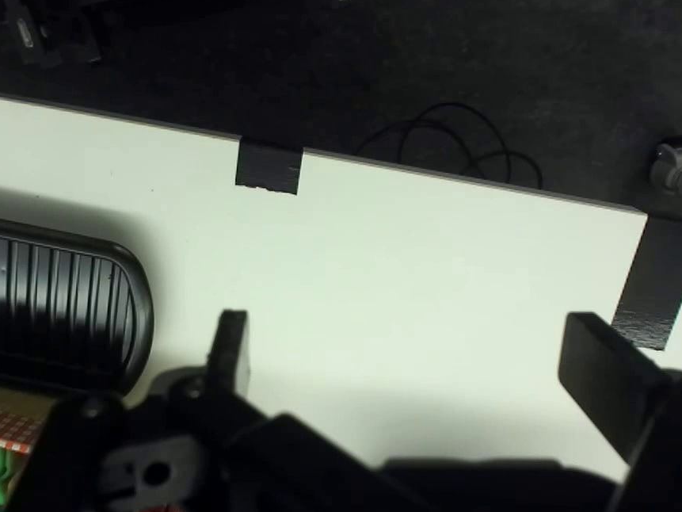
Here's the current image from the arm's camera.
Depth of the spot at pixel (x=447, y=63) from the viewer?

It's roughly 1.179 metres from the lens.

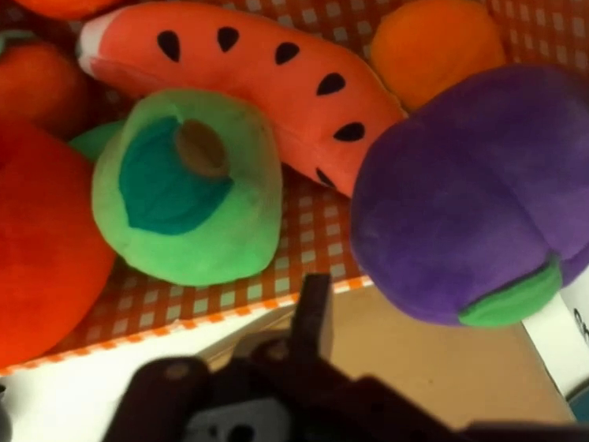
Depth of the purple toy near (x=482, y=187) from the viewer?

It's roughly 0.139 metres from the lens.

